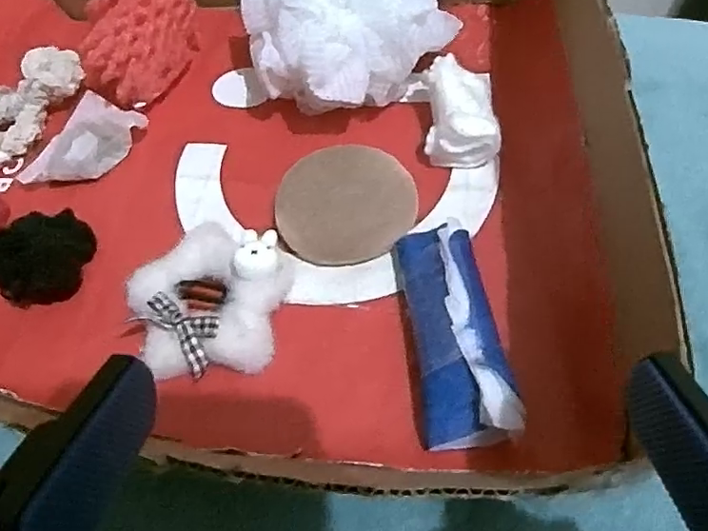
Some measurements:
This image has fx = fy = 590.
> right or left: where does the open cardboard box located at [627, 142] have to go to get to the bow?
left
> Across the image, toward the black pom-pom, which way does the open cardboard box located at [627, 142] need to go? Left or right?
left
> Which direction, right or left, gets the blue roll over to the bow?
left
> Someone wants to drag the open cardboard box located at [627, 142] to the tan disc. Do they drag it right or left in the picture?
left
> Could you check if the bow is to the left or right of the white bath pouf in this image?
left
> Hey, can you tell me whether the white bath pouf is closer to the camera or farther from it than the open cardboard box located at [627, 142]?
farther
